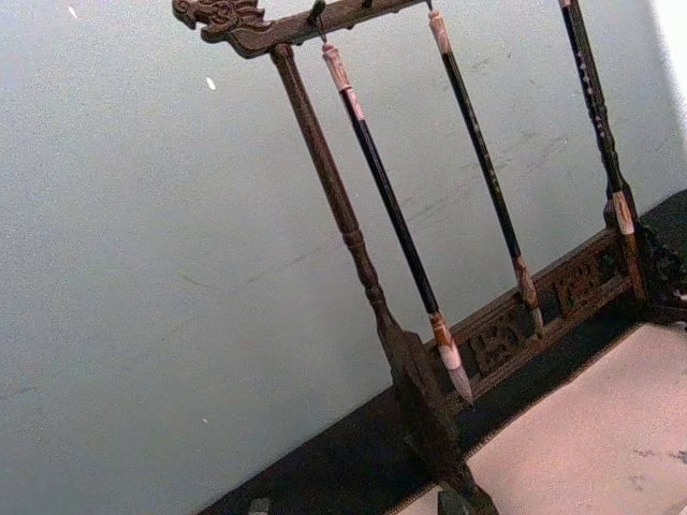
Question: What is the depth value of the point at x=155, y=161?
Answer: ~360 millimeters

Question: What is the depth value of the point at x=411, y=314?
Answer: ~477 millimeters

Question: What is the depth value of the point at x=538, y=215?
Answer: ~515 millimeters

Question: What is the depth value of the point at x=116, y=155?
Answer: ~348 millimeters

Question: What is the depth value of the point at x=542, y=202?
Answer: ~515 millimeters

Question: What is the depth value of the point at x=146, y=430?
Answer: ~397 millimeters

